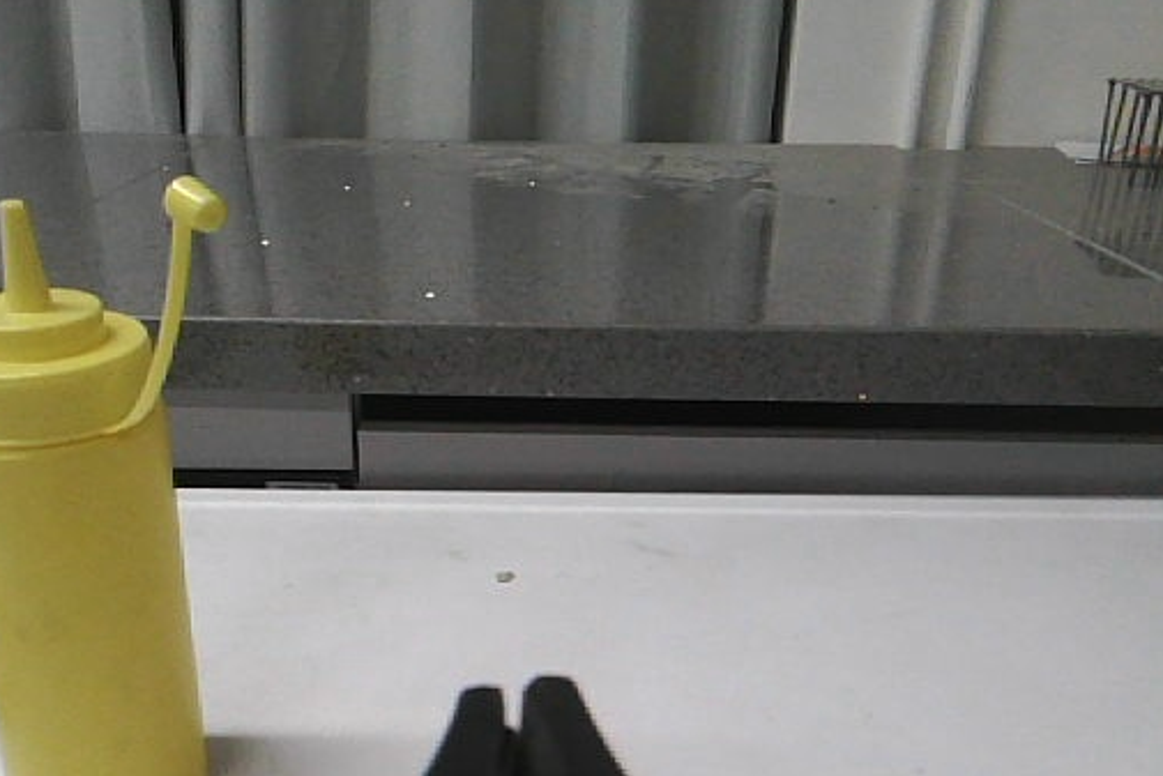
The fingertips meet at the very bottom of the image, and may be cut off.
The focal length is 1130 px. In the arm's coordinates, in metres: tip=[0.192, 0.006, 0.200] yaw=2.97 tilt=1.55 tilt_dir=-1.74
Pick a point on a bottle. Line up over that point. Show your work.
Bottle: pixel (65, 592)
Spot straight below the gripper: below the picture
Error right in the picture ≈ -0.134 m
Error up in the picture ≈ 0.188 m
Picture right, in the arm's axes = (cos(yaw), sin(yaw)) = (cos(2.97), sin(2.97)) = (-0.985, 0.171)
Picture up, in the arm's axes = (-sin(yaw), cos(yaw)) = (-0.171, -0.985)
Move = error right · picture right + error up · picture up = -0.134 · (-0.985, 0.171) + 0.188 · (-0.171, -0.985) = (0.100, -0.208) m
New position = tip + move = (0.192, 0.006) + (0.100, -0.208) = (0.292, -0.202) m
Distance to move = √(0.100² + (-0.208)²) = 0.231 m
Lined up before moving (within 0.02 m)? 0.231 ≥ 0.02, so no
